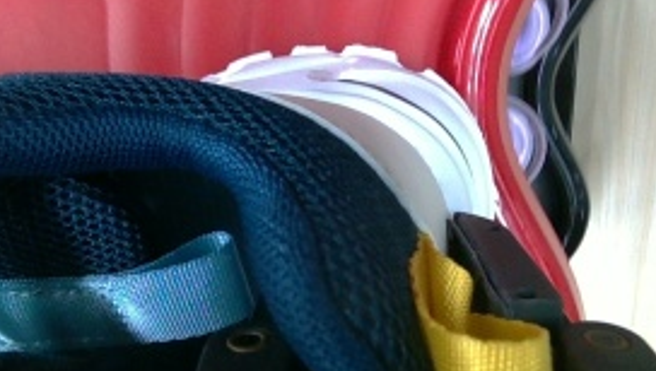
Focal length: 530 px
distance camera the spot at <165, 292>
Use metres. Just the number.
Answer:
0.095
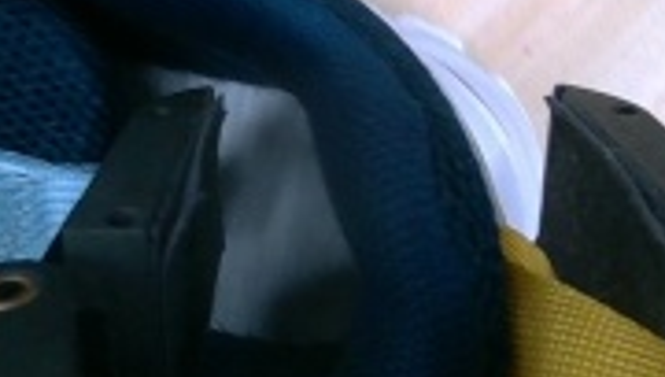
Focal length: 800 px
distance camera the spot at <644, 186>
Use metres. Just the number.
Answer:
0.081
